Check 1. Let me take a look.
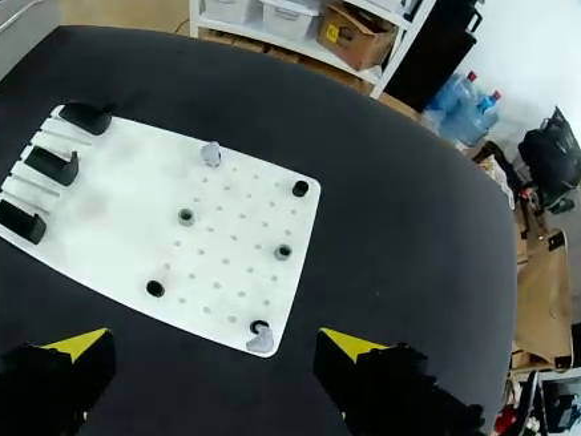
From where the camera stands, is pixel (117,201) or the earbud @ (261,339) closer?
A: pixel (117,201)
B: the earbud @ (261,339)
B
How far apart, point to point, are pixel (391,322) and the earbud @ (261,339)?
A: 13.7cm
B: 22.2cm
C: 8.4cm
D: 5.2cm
A
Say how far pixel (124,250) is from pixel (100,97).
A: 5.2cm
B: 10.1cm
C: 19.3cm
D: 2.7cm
C
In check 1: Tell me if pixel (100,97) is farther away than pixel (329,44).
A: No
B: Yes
A
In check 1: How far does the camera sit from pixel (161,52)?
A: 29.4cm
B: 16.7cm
A
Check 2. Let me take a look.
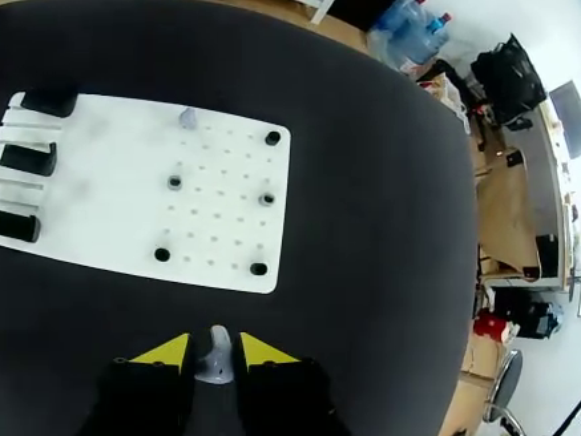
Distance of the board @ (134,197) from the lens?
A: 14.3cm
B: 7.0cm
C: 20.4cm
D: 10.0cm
C
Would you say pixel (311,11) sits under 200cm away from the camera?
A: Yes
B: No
A
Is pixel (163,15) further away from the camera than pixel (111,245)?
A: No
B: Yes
B
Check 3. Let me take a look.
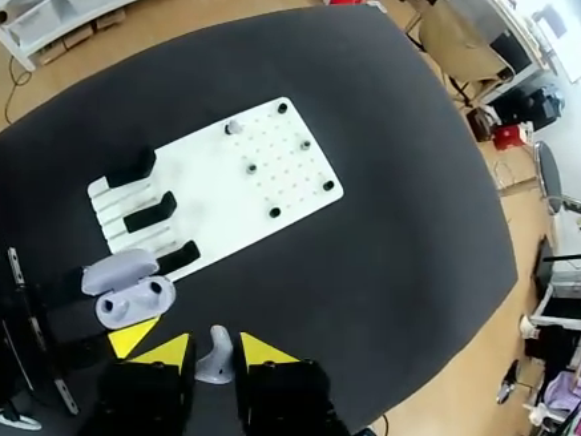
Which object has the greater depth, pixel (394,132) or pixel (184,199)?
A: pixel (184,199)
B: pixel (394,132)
B
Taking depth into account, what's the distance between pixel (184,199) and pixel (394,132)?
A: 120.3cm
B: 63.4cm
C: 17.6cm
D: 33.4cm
D
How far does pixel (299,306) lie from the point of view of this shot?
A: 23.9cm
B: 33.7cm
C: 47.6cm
B
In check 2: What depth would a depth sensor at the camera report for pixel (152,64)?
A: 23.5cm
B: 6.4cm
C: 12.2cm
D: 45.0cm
A
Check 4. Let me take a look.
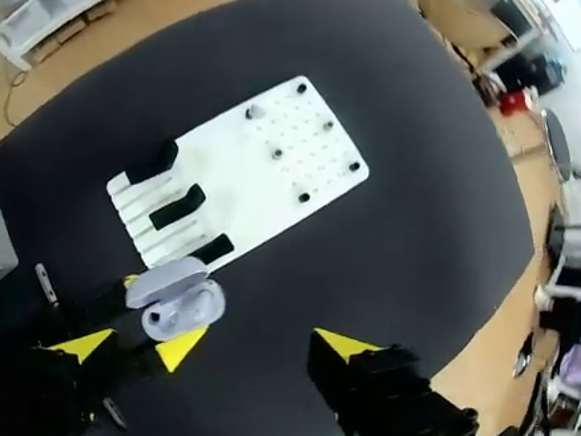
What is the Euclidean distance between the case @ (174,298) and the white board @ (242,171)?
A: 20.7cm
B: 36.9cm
A
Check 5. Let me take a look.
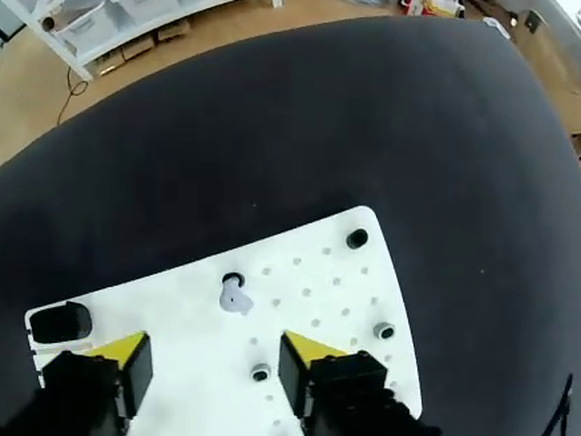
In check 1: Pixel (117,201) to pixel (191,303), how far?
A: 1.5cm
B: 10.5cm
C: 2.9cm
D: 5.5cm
B
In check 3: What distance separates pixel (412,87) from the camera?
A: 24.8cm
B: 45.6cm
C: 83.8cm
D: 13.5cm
B
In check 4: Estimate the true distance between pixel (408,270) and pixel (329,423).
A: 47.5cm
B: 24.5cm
B
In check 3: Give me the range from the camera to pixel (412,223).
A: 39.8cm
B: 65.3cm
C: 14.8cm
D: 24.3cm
A
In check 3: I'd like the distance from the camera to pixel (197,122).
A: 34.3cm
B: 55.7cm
A
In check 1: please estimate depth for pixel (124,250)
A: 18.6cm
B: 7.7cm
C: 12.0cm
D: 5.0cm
A
